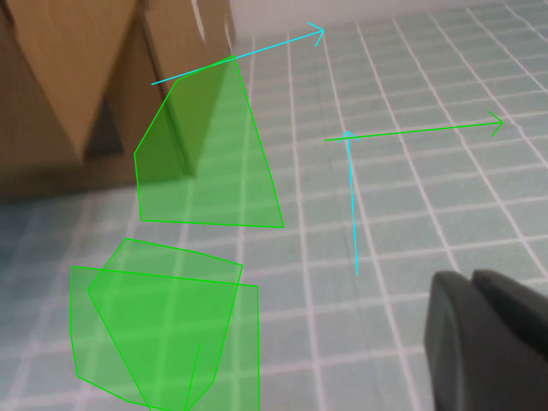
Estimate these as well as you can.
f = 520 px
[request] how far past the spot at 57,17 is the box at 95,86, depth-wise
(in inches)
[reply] 1.6 inches
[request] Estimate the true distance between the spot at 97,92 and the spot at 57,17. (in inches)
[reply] 2.0 inches
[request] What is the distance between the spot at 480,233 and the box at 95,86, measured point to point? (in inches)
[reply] 10.3 inches
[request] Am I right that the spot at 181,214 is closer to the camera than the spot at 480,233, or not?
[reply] no
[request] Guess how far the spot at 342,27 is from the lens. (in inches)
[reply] 28.4 inches
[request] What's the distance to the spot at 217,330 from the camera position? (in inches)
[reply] 12.8 inches
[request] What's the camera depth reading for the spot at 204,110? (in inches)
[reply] 20.7 inches
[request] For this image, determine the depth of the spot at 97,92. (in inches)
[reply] 11.9 inches
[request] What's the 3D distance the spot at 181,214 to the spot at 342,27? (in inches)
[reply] 16.8 inches
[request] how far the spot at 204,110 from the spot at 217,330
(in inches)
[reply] 10.7 inches
